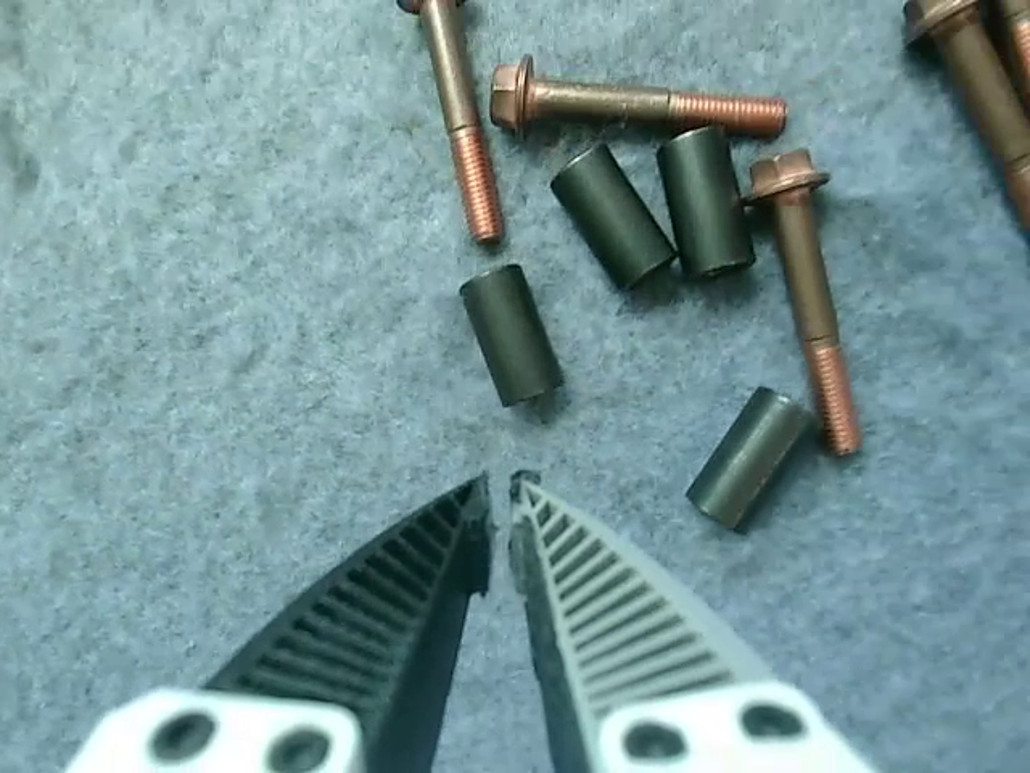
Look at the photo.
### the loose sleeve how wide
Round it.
Around 0.02 meters, I'd say.

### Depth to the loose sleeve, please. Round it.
It's roughly 0.19 meters from the lens.

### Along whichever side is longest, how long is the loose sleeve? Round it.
Best guess, 0.03 meters.

